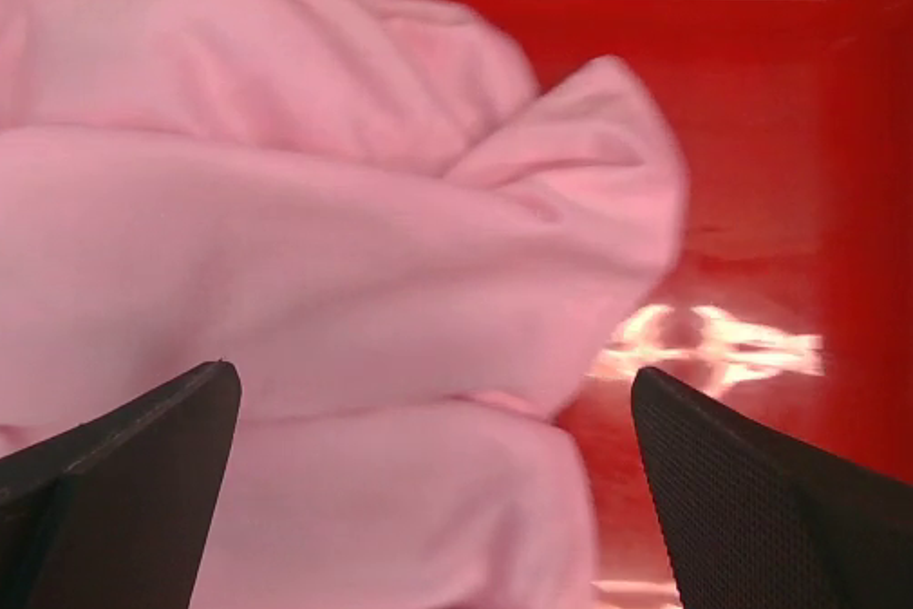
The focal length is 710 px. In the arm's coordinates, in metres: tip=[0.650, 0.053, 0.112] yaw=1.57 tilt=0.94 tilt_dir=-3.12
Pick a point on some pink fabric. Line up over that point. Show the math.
Pink fabric: pixel (163, 154)
Spot straight below the gripper: (437, 368)
Gap right in the picture ≈ -0.082 m
Gap up in the picture ≈ 0.064 m
Picture right, in the arm's axes = (cos(yaw), sin(yaw)) = (cos(1.57), sin(1.57)) = (0.001, 1.000)
Picture up, in the arm's axes = (-sin(yaw), cos(yaw)) = (-1.000, 0.001)
Move = gap right × picture right + gap up × picture up = -0.082 × (0.001, 1.000) + 0.064 × (-1.000, 0.001) = (-0.064, -0.082) m
Goal = tip + move = (0.650, 0.053) + (-0.064, -0.082) = (0.586, -0.029) m
Length of the move = √((-0.064)² + (-0.082)²) = 0.104 m
Lined up already (within 0.02 m)? 0.104 ≥ 0.02, so no
